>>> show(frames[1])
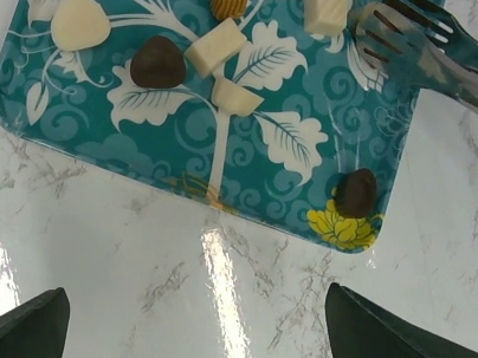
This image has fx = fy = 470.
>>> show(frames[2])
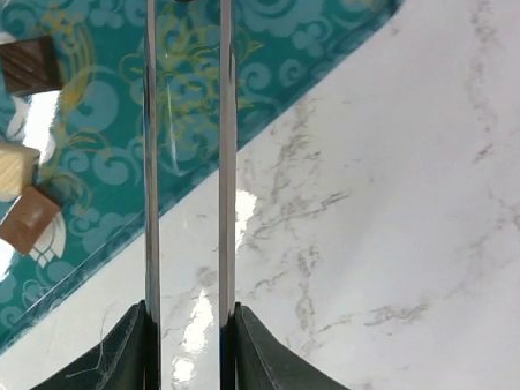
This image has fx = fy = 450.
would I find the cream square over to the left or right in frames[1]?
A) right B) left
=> A
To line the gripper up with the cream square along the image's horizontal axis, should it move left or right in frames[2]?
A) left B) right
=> A
